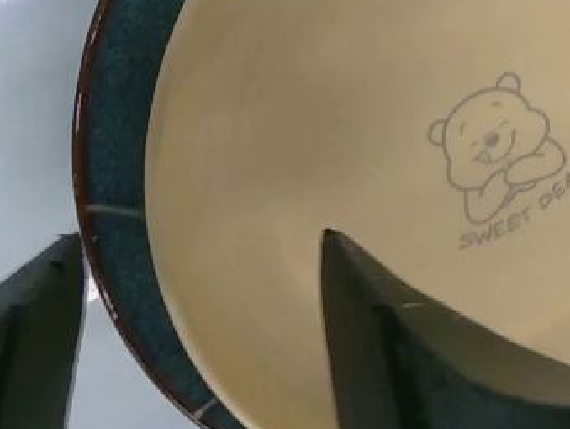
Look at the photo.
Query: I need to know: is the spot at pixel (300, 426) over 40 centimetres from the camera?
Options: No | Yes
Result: No
